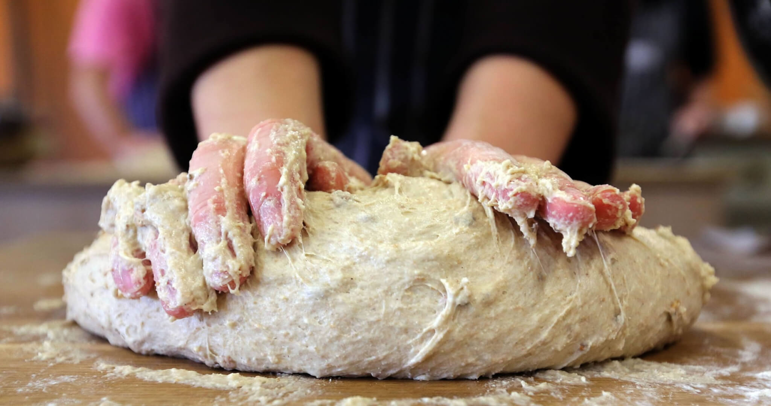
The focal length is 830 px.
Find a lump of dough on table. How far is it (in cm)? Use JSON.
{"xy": [415, 293], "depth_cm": 33.4}
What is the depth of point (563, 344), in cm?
33.9
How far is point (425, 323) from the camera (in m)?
0.33
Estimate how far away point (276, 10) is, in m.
0.48
